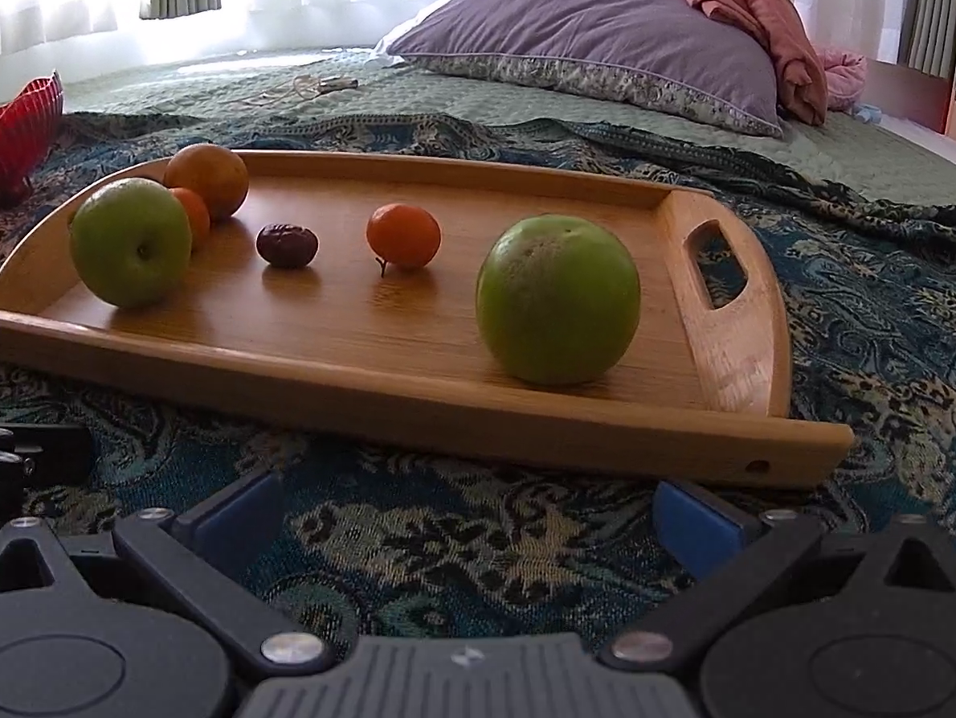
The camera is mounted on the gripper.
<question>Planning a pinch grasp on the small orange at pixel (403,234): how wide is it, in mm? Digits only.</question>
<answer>33</answer>
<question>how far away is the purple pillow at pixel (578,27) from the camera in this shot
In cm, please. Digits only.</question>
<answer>85.1</answer>
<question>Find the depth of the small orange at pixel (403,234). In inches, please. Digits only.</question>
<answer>10.5</answer>
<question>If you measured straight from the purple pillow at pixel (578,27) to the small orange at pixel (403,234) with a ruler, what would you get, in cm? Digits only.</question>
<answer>75.8</answer>
